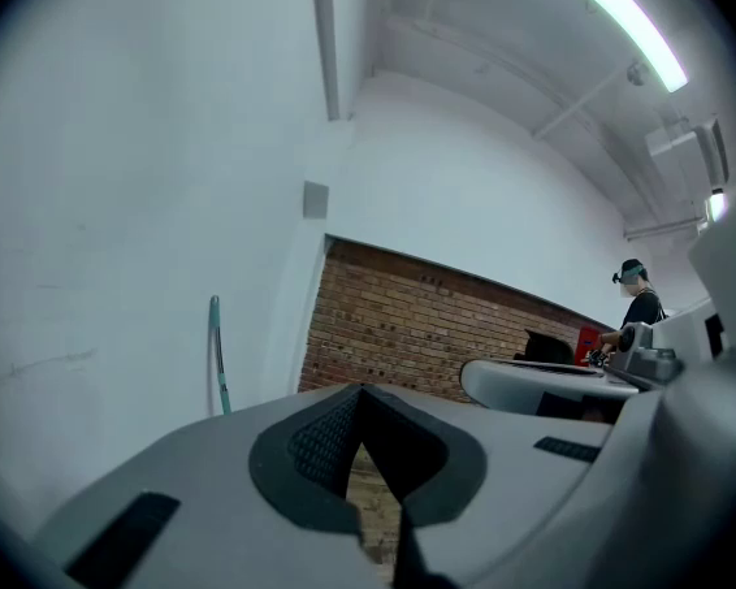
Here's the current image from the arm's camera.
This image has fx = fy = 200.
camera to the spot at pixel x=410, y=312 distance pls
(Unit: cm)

Approx. 136.9 cm

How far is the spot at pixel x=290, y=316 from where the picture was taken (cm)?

Approx. 110.5 cm

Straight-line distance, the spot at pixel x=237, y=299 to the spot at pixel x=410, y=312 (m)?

Approx. 1.072 m

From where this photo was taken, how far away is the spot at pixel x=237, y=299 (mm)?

Approx. 650 mm

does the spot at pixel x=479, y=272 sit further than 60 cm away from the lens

Yep

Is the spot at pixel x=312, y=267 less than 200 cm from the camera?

Yep

